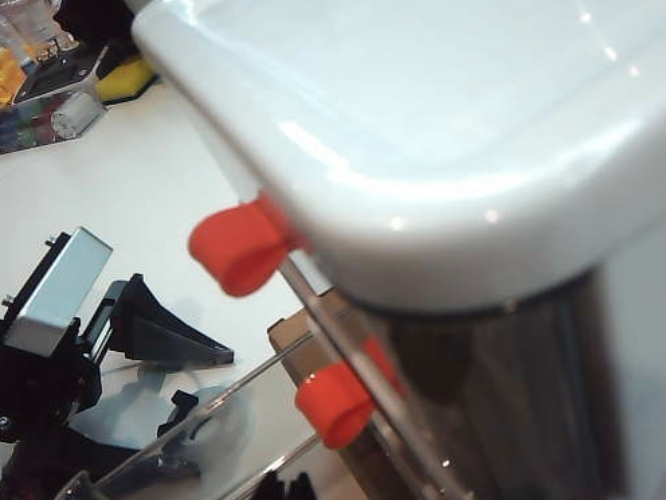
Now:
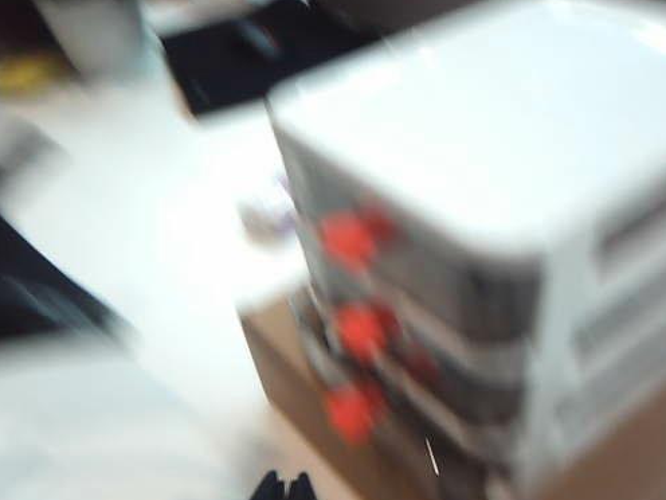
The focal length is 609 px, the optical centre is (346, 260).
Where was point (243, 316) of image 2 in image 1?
[264, 327]
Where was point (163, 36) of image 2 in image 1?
hidden
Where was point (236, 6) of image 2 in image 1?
out of view
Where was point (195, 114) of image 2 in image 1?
hidden
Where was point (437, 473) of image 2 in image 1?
out of view
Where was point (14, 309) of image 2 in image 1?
out of view
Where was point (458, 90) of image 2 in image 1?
out of view
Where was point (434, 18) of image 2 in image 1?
out of view
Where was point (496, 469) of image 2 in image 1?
out of view
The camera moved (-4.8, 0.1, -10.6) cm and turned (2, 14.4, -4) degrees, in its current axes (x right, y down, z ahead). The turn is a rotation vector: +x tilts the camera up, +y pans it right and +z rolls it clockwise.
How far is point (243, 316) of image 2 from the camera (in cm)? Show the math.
Same point in image 1: (264, 327)
Lens distortion: small
With the camera's turn undone = (264, 327) rotated by (-2, -14.4, 4) degrees = (93, 342)
Shift in x = 93 − 243 = -150 px
Pixels from centre = 93 − 346 = -253 px
Depth = (focal length × move right − pixels from centre × move ahead) ÷ shift = (609 × (-4.8) − (-253) × (-10.6)) ÷ (-150) = (-2923.2 − 2681.8) ÷ (-150) = -5605 ÷ (-150) = 37.4 cm
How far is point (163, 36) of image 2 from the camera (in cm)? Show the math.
Same point in image 1: hidden, so can't triangulate
Depth by eye ≈ 100.5 cm
